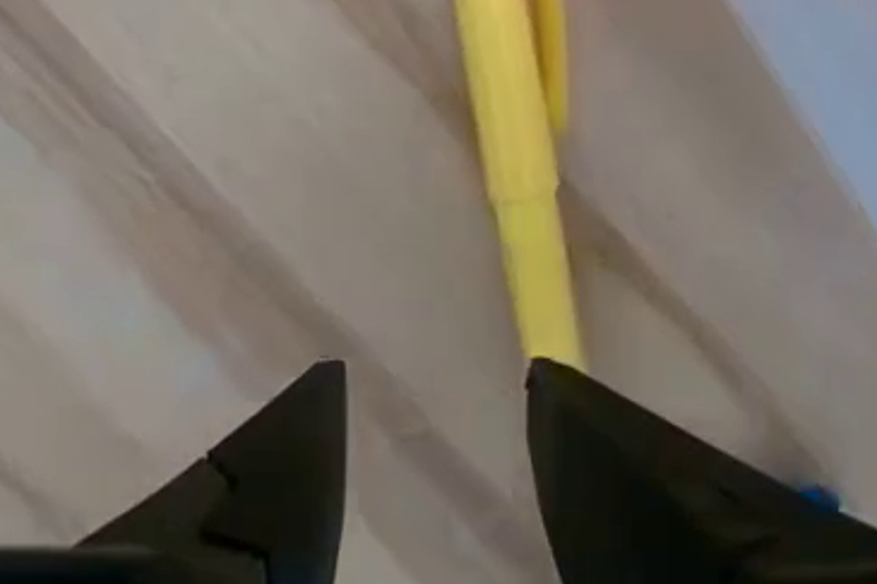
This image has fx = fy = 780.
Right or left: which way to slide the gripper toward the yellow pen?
right
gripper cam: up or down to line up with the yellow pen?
up
